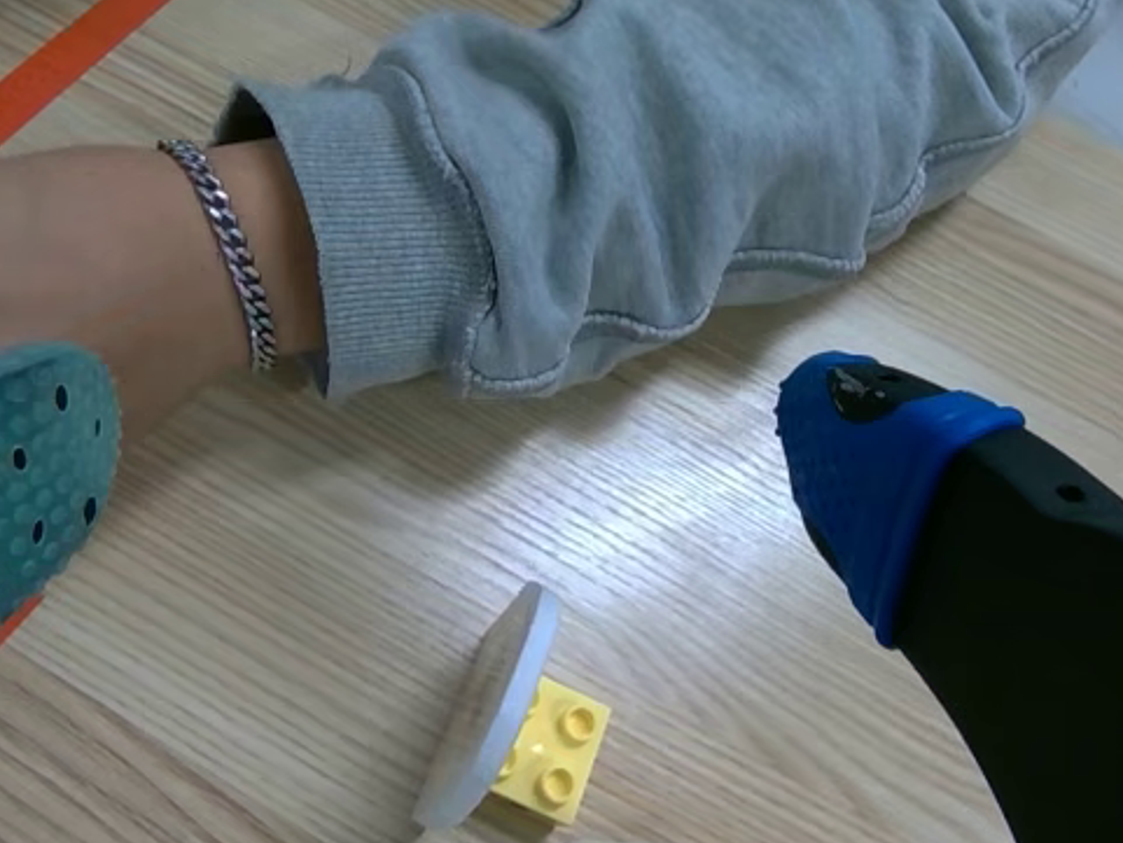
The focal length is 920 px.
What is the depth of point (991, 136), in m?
0.309
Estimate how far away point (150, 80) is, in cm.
33.7
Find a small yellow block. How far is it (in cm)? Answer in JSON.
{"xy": [547, 771], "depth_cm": 23.2}
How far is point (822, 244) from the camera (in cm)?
29.6
